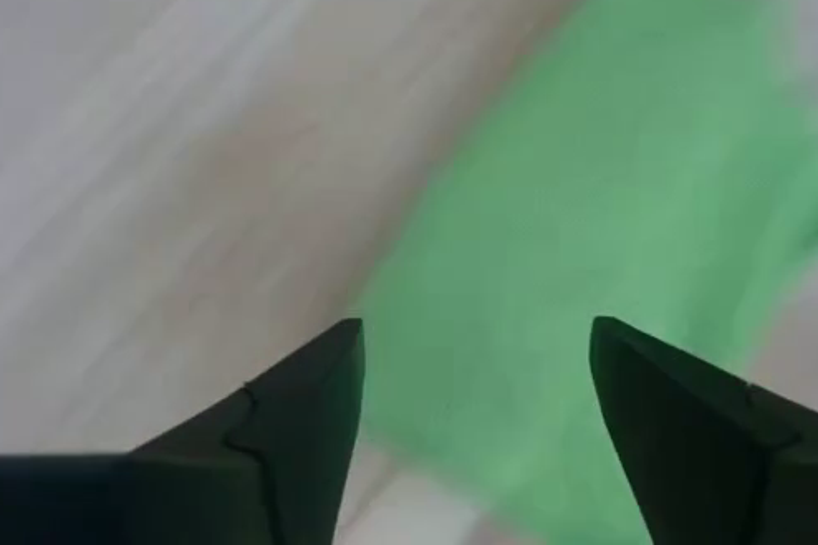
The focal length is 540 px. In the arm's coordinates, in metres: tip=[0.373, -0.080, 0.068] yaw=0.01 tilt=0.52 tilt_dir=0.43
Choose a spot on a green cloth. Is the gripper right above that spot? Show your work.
Green cloth: pixel (638, 197)
Going straight down, the gripper lands at: (360, 282)
Gap right in the image ≈ 0.108 m
Gap up in the image ≈ 0.025 m
Image right, in the arm's axes = (cos(yaw), sin(yaw)) = (cos(0.01), sin(0.01)) = (1.000, 0.010)
Image up, in the arm's axes = (-sin(yaw), cos(yaw)) = (-0.010, 1.000)
Move = gap right * image right + gap up * image up = 0.108 * (1.000, 0.010) + 0.025 * (-0.010, 1.000) = (0.108, 0.026) m
Goal = tip + move = (0.373, -0.080) + (0.108, 0.026) = (0.481, -0.054) m
Length of the move = sqrt(0.108^2 + 0.026^2) = 0.111 m
Lined up (within 0.02 m)? 0.111 >= 0.02, so no
